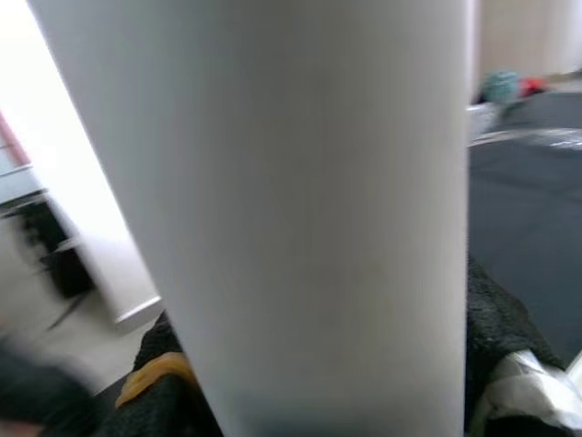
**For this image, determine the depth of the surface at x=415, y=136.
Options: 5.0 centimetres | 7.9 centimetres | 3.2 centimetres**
5.0 centimetres

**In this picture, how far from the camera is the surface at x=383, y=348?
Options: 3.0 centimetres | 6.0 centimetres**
6.0 centimetres

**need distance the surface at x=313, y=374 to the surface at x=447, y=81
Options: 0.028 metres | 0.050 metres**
0.050 metres

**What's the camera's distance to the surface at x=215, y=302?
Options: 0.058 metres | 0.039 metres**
0.058 metres

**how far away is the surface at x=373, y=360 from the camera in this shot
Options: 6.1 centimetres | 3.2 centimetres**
6.1 centimetres

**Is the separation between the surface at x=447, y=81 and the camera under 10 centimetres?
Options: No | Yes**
Yes

